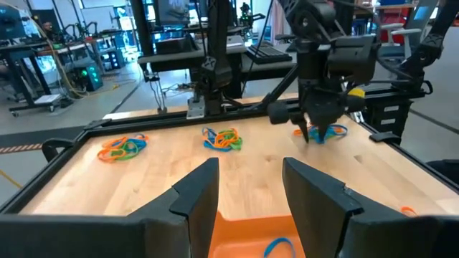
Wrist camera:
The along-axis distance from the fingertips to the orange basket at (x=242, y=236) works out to 144 millimeters.
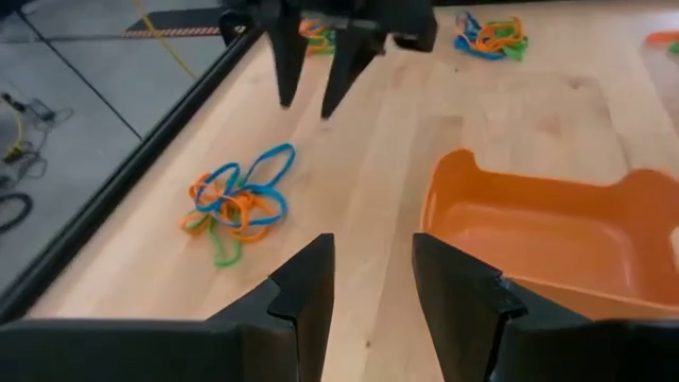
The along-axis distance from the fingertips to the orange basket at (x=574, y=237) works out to 136 millimeters.
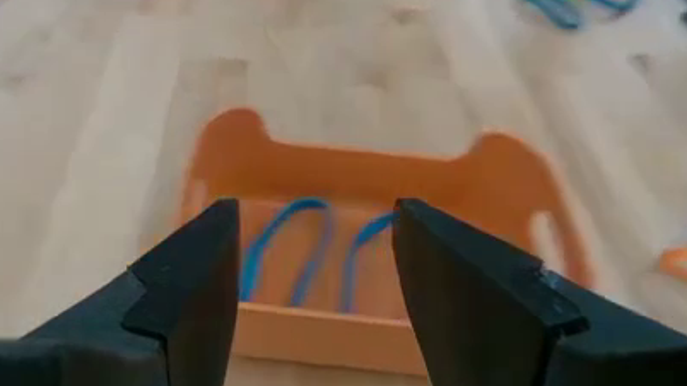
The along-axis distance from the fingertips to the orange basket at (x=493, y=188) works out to 143 millimeters.
